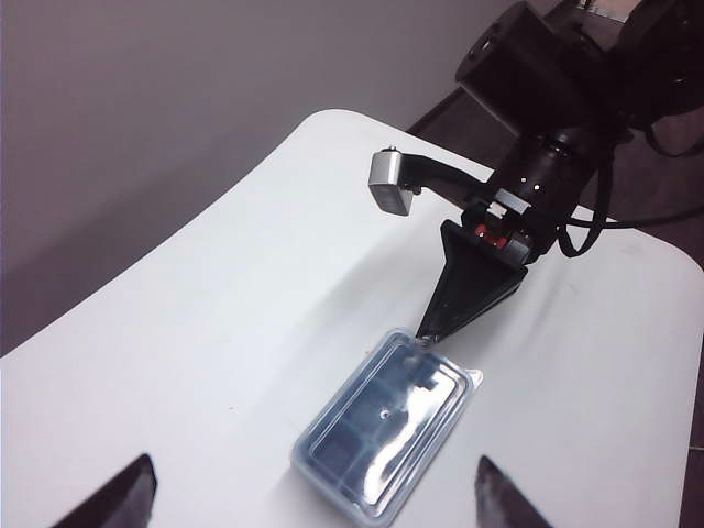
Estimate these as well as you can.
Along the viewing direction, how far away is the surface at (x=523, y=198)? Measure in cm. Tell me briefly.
From where the picture was taken, the surface at (x=523, y=198) is about 29.9 centimeters away.

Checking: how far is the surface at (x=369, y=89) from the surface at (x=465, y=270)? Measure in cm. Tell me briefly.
Going straight from the surface at (x=369, y=89) to the surface at (x=465, y=270) covers 108.0 centimeters.

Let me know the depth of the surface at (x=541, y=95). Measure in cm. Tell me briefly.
From the viewpoint of this photo, the surface at (x=541, y=95) is 28.5 centimeters away.

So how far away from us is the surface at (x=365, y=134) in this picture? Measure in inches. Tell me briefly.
The estimated depth of the surface at (x=365, y=134) from the camera is 23.0 inches.

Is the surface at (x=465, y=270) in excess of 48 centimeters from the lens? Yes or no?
no

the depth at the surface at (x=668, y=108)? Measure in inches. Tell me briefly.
The z-distance from the camera to the surface at (x=668, y=108) is 11.2 inches.

